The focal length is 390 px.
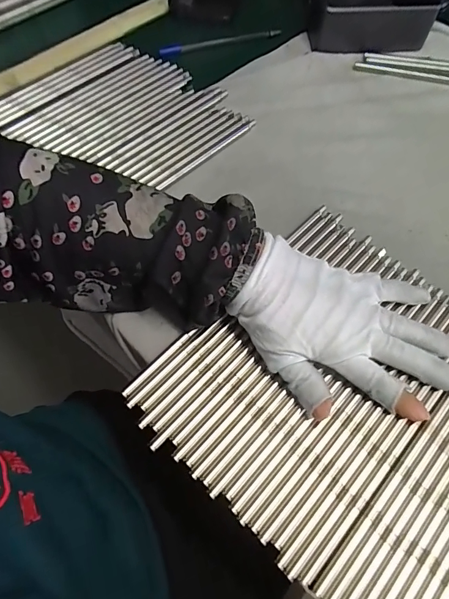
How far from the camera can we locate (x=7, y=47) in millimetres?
482

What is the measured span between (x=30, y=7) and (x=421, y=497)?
0.63m

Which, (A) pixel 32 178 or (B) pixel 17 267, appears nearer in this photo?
(A) pixel 32 178

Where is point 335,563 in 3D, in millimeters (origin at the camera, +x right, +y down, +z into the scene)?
(65, 155, 224)

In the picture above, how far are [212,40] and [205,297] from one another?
35.2cm

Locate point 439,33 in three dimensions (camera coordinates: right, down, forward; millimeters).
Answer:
(248, -307, 447)

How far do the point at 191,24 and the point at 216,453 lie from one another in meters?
0.48

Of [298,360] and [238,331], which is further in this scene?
[238,331]

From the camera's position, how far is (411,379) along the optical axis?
10.77 inches

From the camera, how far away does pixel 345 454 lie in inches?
9.86

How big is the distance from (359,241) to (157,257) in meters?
0.18

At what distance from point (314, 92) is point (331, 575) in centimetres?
42.5

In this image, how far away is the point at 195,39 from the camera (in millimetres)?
449

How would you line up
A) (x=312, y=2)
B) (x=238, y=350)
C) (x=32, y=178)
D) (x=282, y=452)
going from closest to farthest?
(x=32, y=178)
(x=282, y=452)
(x=238, y=350)
(x=312, y=2)

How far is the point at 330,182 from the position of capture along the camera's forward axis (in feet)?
1.21

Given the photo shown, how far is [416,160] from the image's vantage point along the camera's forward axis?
1.219 feet

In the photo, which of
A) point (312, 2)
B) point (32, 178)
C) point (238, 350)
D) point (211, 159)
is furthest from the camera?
point (312, 2)

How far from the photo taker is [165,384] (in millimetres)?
272

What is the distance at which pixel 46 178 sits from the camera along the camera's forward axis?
9.13 inches

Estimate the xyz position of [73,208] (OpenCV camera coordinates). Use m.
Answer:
(-0.088, -0.053, 0.233)

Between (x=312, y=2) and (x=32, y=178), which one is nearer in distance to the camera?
(x=32, y=178)

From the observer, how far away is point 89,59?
0.44 metres

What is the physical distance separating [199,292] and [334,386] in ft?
0.39
